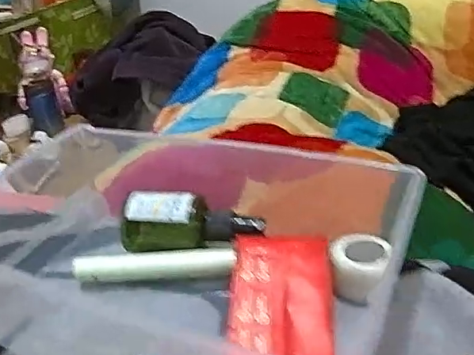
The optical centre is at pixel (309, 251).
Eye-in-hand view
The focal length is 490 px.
Prompt: Tell me the coordinates of the bottle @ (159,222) in the camera's frame of reference, where the axes are x right, y down, z forward, in centimeters.
Response: (-8.8, -1.5, 29.9)

